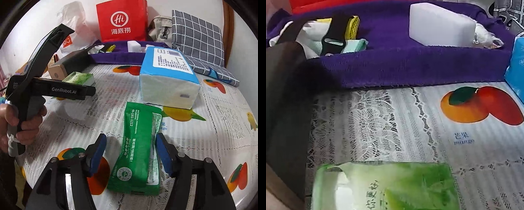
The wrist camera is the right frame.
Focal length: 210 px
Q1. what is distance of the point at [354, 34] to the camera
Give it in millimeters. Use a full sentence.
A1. Looking through the camera, the point at [354, 34] is about 253 mm away.

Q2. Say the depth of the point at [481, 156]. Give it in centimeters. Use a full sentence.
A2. The camera sees the point at [481, 156] at a depth of 13.5 cm.

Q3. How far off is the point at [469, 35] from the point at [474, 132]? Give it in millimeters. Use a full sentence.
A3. The point at [474, 132] and the point at [469, 35] sit about 111 mm from each other.

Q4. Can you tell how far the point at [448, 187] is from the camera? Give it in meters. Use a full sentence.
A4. The camera sees the point at [448, 187] at a depth of 0.095 m.

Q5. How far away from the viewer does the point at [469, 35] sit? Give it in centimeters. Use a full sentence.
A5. The camera sees the point at [469, 35] at a depth of 20.3 cm.

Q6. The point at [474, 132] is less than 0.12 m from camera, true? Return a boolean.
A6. false

